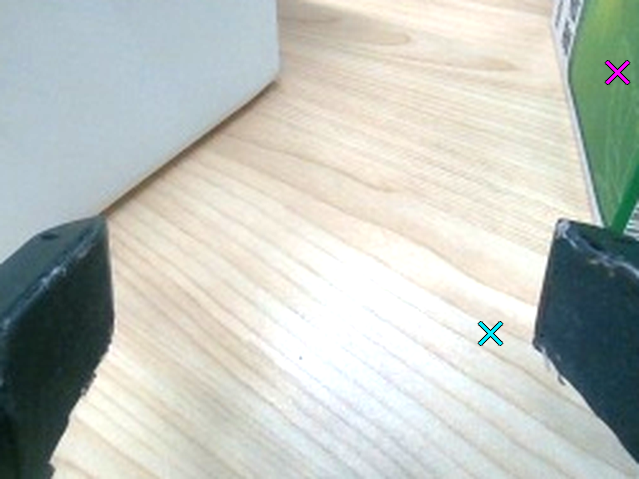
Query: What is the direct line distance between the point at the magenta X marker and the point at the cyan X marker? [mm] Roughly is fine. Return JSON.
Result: {"result_mm": 84}
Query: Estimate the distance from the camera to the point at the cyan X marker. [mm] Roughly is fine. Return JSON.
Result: {"result_mm": 150}
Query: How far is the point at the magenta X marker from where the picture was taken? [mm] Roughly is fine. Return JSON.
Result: {"result_mm": 164}
